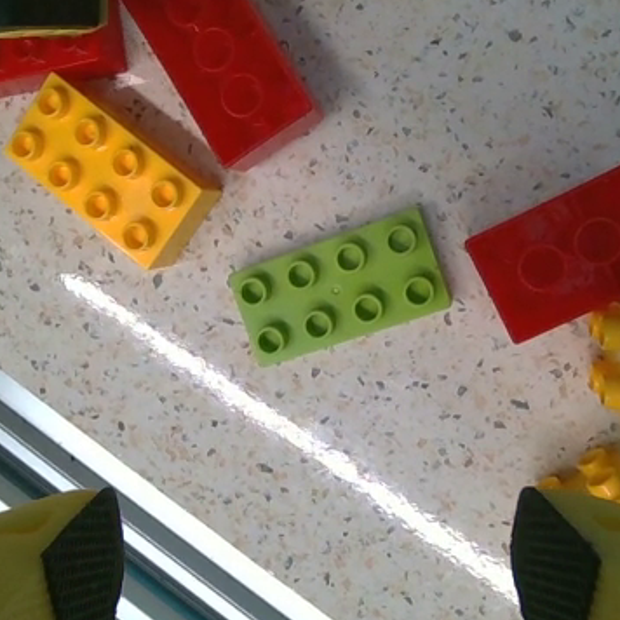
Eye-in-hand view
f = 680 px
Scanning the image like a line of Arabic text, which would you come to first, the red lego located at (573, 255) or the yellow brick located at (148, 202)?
the red lego
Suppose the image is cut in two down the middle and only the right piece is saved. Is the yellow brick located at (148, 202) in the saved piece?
no
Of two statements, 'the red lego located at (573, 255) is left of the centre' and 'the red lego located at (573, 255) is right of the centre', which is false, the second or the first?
the first
